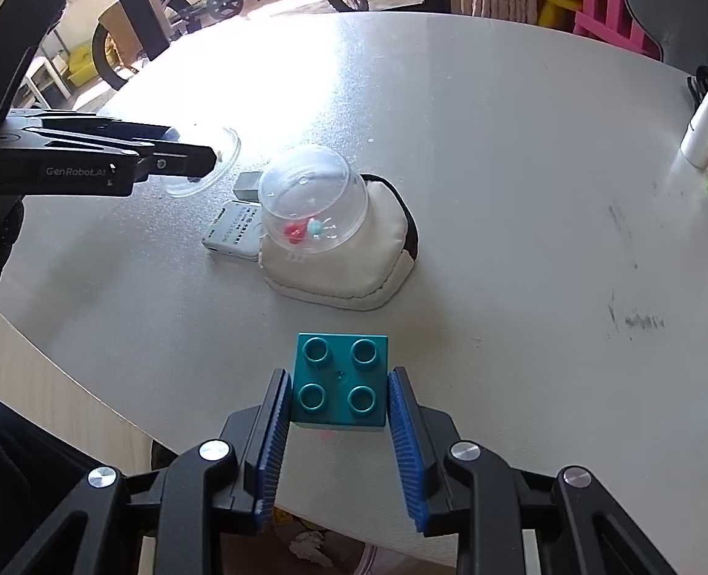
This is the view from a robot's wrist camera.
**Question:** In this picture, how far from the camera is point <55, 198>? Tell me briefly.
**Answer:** 32.1 centimetres from the camera.

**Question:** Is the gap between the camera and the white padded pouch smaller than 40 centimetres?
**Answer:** Yes.

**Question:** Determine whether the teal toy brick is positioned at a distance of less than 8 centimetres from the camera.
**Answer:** No.

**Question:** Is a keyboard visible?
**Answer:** No.

